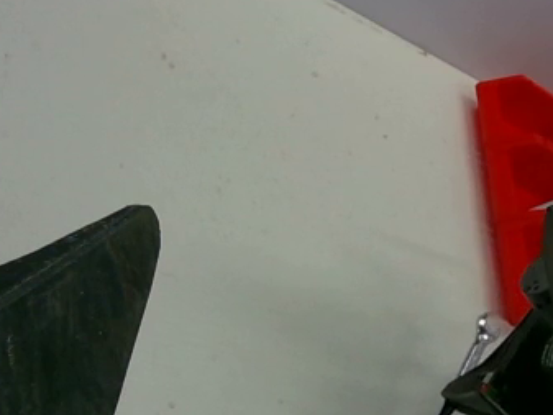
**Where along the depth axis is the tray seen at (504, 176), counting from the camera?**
75.9 centimetres

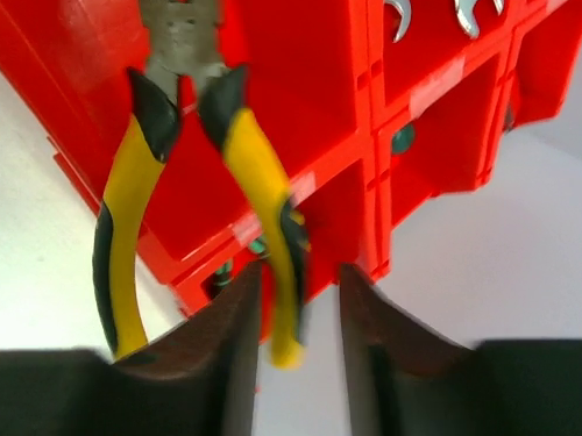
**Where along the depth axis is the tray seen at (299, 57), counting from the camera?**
20.8 centimetres

